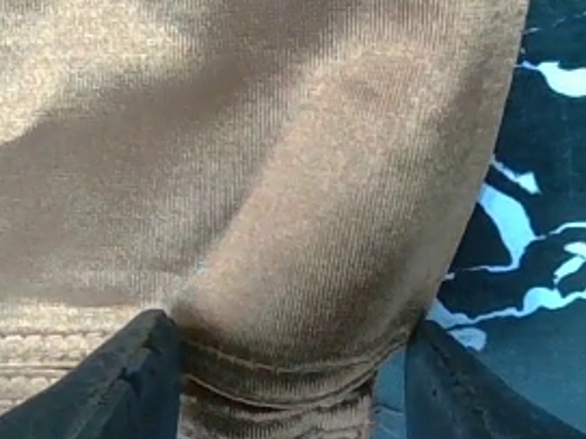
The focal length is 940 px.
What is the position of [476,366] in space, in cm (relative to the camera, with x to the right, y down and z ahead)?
(2.3, 1.9, 11.8)

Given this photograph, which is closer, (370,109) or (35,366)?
(370,109)

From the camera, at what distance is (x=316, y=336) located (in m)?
0.146

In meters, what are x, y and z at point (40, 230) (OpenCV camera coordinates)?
(-0.040, 0.002, 0.149)

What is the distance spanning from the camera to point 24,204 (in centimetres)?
14.8

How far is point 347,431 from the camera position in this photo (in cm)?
15.8

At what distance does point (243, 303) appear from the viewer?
146mm

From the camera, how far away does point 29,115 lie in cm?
14.0

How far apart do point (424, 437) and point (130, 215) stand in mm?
57

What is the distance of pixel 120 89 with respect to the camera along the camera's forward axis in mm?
136

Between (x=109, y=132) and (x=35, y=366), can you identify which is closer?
(x=109, y=132)

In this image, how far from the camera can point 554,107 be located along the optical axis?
132 millimetres

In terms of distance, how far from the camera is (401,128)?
0.130 metres

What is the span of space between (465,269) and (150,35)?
2.32 inches

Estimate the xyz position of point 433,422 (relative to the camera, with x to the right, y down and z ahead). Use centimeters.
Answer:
(1.7, 2.5, 11.5)

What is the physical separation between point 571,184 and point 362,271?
3.3cm

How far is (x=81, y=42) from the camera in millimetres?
135

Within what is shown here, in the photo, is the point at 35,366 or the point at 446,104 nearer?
the point at 446,104

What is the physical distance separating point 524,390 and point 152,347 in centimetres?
6.3

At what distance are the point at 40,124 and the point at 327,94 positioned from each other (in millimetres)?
44
